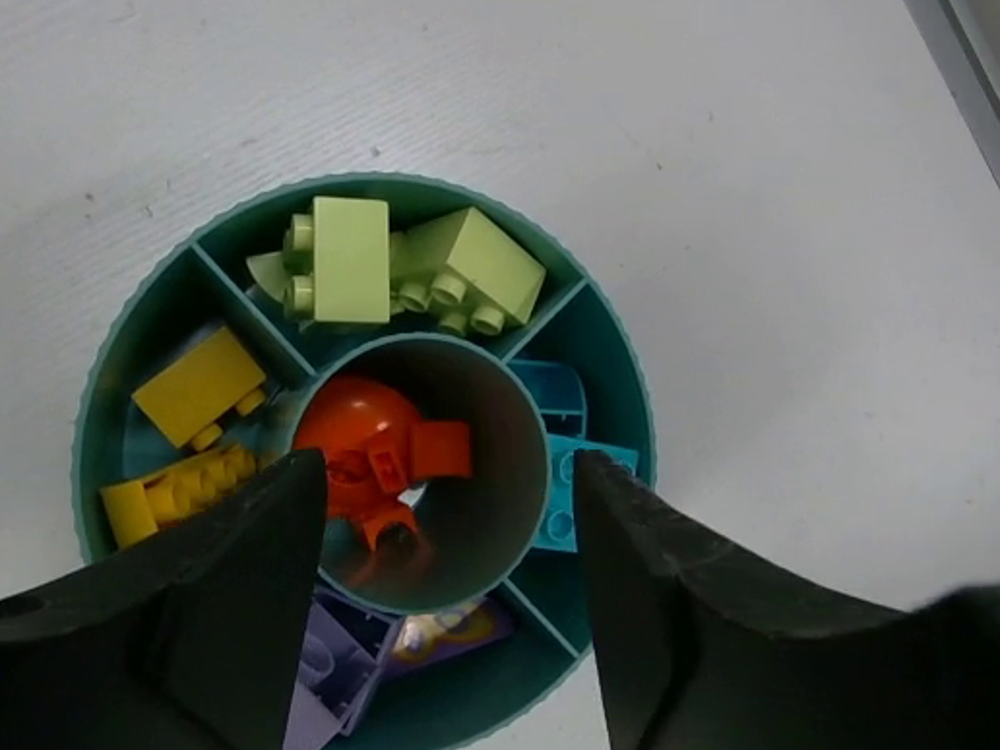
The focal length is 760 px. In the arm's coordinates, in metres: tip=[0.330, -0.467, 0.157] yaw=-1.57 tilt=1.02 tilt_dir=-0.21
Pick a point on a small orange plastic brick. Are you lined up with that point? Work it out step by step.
Small orange plastic brick: at (440, 450)
Spot straight below the gripper: (374, 463)
Gap right in the picture ≈ 0.019 m
Gap up in the picture ≈ 0.004 m
Picture right, in the arm's axes = (cos(yaw), sin(yaw)) = (cos(-1.57), sin(-1.57)) = (0.001, -1.000)
Picture up, in the arm's axes = (-sin(yaw), cos(yaw)) = (1.000, 0.001)
Move = gap right × picture right + gap up × picture up = 0.019 × (0.001, -1.000) + 0.004 × (1.000, 0.001) = (0.004, -0.019) m
Goal = tip + move = (0.330, -0.467) + (0.004, -0.019) = (0.334, -0.486) m
Distance to move = √(0.004² + (-0.019)²) = 0.019 m
Lined up (within 0.02 m)? 0.019 < 0.02, so yes
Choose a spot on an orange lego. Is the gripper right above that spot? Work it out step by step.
Orange lego: at (218, 376)
Spot straight below the gripper: (374, 463)
Gap right in the picture ≈ -0.043 m
Gap up in the picture ≈ 0.024 m
Picture right, in the arm's axes = (cos(yaw), sin(yaw)) = (cos(-1.57), sin(-1.57)) = (0.001, -1.000)
Picture up, in the arm's axes = (-sin(yaw), cos(yaw)) = (1.000, 0.001)
Move = gap right × picture right + gap up × picture up = -0.043 × (0.001, -1.000) + 0.024 × (1.000, 0.001) = (0.024, 0.043) m
Goal = tip + move = (0.330, -0.467) + (0.024, 0.043) = (0.354, -0.424) m
Distance to move = √(0.024² + 0.043²) = 0.049 m
Lined up (within 0.02 m)? 0.049 ≥ 0.02, so no
